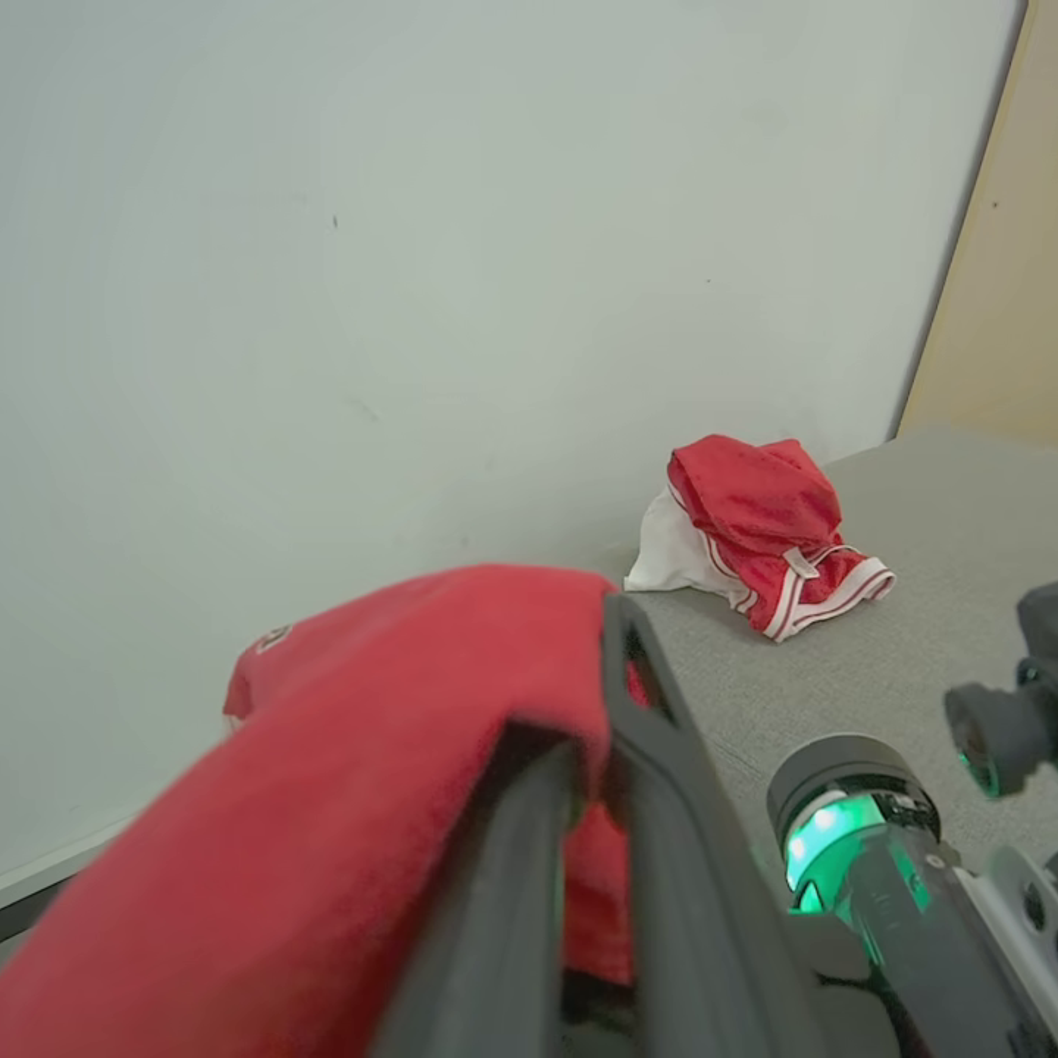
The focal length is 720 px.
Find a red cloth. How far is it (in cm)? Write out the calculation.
Position in the image: (754, 490)
Opposite edges: (729, 438), (829, 616)
Apparent size = sqrt((829 - 729)^2 + (616 - 438)^2) = 204 px
True size ≈ 16.4 cm
Depth = focal length * true size / apparent size = 720 * 16.4 / 204 = 57.9 cm
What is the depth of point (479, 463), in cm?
84.3
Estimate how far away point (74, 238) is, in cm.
48.8
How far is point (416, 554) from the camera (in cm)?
82.7
